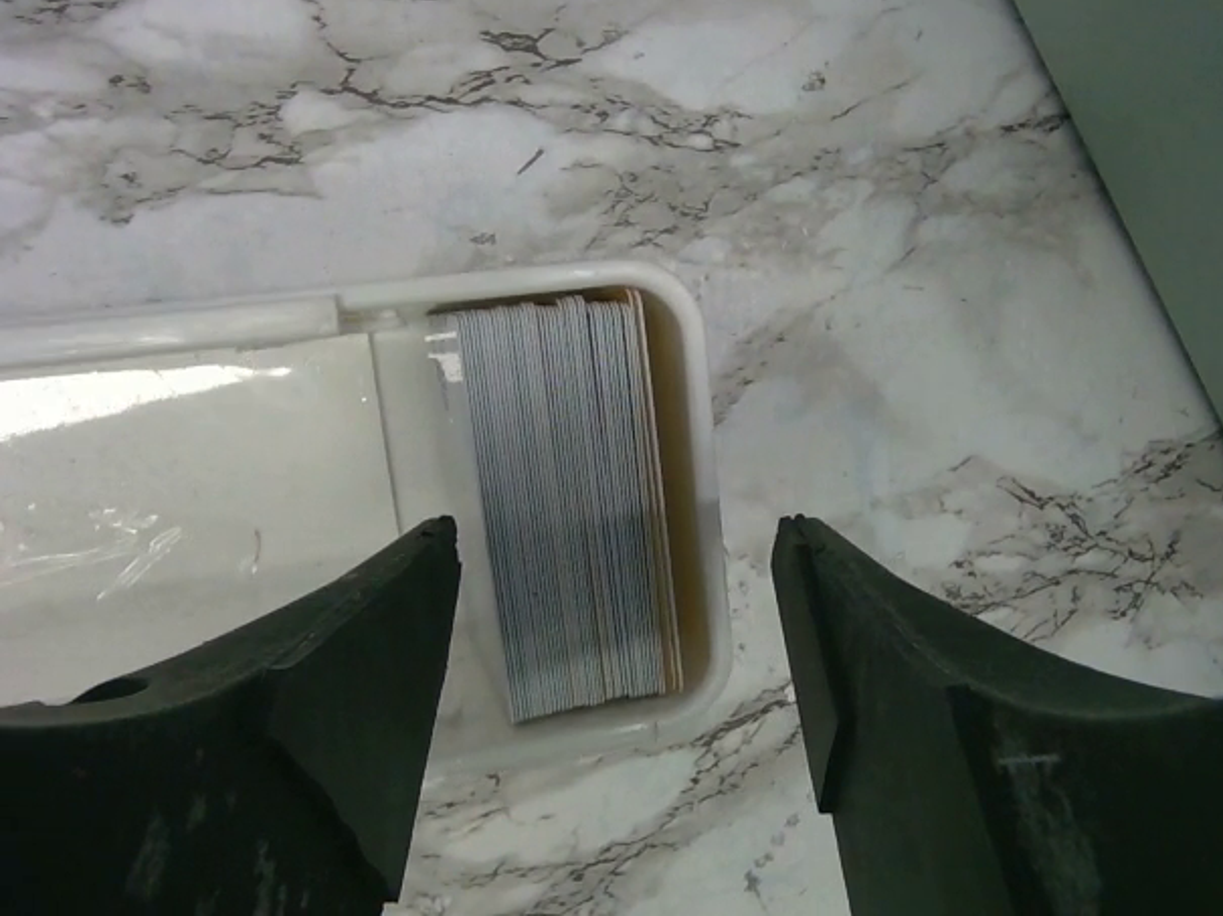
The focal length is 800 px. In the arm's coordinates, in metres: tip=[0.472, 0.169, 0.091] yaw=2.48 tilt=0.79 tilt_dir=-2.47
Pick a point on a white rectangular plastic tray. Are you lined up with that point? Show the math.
White rectangular plastic tray: at (205, 460)
Going straight down, the gripper lands at: (611, 526)
Error right in the picture ≈ -0.091 m
Error up in the picture ≈ 0.011 m
Picture right, in the arm's axes = (cos(yaw), sin(yaw)) = (cos(2.48), sin(2.48)) = (-0.789, 0.614)
Picture up, in the arm's axes = (-sin(yaw), cos(yaw)) = (-0.614, -0.789)
Move = error right × picture right + error up × picture up = -0.091 × (-0.789, 0.614) + 0.011 × (-0.614, -0.789) = (0.065, -0.065) m
New position = tip + move = (0.472, 0.169) + (0.065, -0.065) = (0.537, 0.104) m
Length of the move = √(0.065² + (-0.065)²) = 0.092 m
Lined up (within 0.02 m)? 0.092 ≥ 0.02, so no
